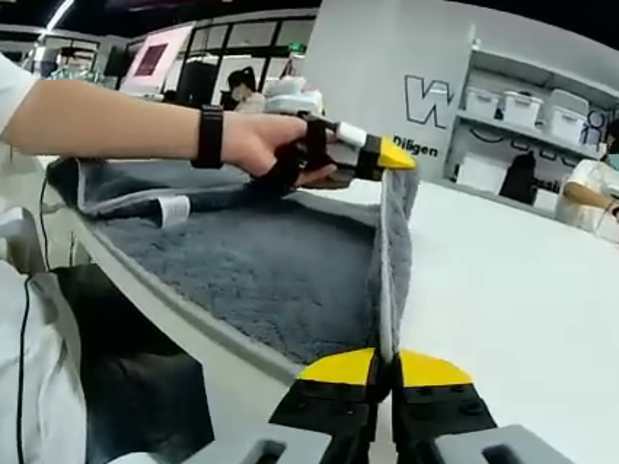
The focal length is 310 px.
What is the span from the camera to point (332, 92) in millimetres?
2858

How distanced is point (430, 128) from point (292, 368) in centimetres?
292.3

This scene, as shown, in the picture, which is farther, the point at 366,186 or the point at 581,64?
the point at 581,64

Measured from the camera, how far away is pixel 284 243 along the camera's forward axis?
26.5cm

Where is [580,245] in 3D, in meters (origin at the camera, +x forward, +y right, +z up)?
(0.531, 0.646, -0.046)

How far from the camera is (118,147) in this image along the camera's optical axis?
243 mm

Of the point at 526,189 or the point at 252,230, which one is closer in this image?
the point at 252,230

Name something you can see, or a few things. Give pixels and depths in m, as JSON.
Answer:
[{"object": "white worktop", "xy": [578, 328], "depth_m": 0.168}, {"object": "grey towel", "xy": [276, 269], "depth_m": 0.213}]

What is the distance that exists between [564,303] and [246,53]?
4904mm

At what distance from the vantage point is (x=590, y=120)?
5.904 ft

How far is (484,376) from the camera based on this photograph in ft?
0.418

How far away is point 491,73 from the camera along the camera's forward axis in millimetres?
2124

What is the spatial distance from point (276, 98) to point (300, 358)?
30.6cm

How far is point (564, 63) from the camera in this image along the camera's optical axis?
1.781m

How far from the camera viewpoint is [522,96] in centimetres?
163.6

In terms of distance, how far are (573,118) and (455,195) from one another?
1610 millimetres

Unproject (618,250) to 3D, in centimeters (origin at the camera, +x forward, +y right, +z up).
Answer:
(58.6, 93.2, -8.4)

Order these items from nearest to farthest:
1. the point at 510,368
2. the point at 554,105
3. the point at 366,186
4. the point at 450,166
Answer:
the point at 510,368 < the point at 366,186 < the point at 554,105 < the point at 450,166
